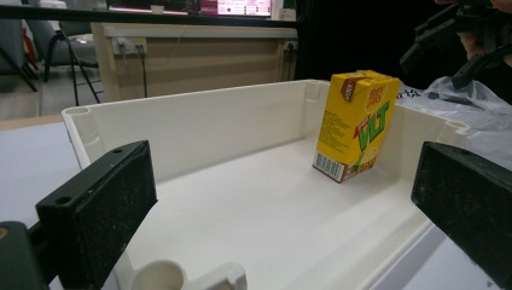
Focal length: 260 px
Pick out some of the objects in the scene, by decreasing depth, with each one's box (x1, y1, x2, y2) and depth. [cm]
1. gray chair: [25, 19, 100, 105], 243.7 cm
2. clear plastic bag: [397, 76, 512, 170], 44.1 cm
3. white plastic tray: [63, 80, 465, 290], 27.9 cm
4. yellow drink carton: [313, 70, 401, 182], 24.4 cm

